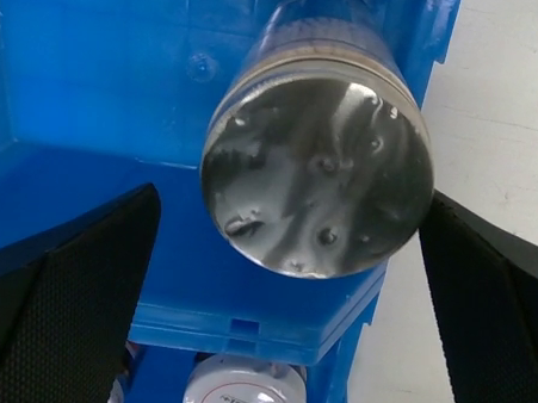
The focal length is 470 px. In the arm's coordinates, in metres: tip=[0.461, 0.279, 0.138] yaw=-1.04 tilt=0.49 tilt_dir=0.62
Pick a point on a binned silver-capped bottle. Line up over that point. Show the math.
Binned silver-capped bottle: at (319, 172)
Spot straight below the gripper: (287, 194)
Gap right in the picture ≈ 0.011 m
Gap up in the picture ≈ 0.023 m
Picture right, in the arm's axes = (cos(yaw), sin(yaw)) = (cos(-1.04), sin(-1.04)) = (0.506, -0.862)
Picture up, in the arm's axes = (-sin(yaw), cos(yaw)) = (0.862, 0.506)
Move = gap right * picture right + gap up * picture up = 0.011 * (0.506, -0.862) + 0.023 * (0.862, 0.506) = (0.025, 0.002) m
Target = tip + move = (0.461, 0.279) + (0.025, 0.002) = (0.486, 0.281) m
Distance to move = sqrt(0.025^2 + 0.002^2) = 0.025 m
Lined up already (within 0.02 m)? 0.025 >= 0.02, so no
